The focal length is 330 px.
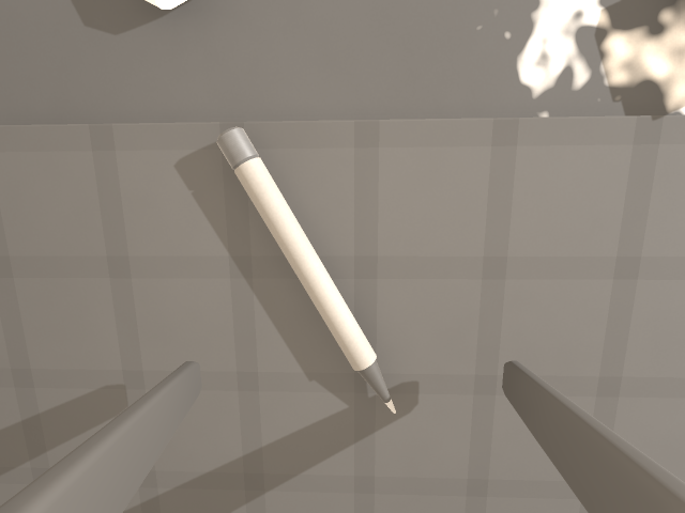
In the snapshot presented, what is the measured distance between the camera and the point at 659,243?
0.112 meters

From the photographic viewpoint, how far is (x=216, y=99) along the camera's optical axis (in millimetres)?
111

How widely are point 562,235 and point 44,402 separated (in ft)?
0.678

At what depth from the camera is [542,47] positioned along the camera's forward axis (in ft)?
0.345

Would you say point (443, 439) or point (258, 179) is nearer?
point (258, 179)

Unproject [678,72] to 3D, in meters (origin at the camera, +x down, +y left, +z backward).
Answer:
(-0.059, -0.107, -0.105)

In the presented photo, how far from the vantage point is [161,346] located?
0.412ft

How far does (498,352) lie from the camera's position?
0.121m

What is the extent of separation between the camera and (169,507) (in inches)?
5.47

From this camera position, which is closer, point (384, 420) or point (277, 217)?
point (277, 217)

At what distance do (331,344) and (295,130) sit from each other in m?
0.077

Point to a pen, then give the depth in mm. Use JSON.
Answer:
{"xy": [302, 257], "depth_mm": 108}

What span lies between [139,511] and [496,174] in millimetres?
196

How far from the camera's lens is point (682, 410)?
12.3cm

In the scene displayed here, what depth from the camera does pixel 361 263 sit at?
0.384ft

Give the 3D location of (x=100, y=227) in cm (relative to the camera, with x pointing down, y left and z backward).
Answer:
(-1.1, 8.7, -11.8)

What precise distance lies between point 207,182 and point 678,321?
0.567ft
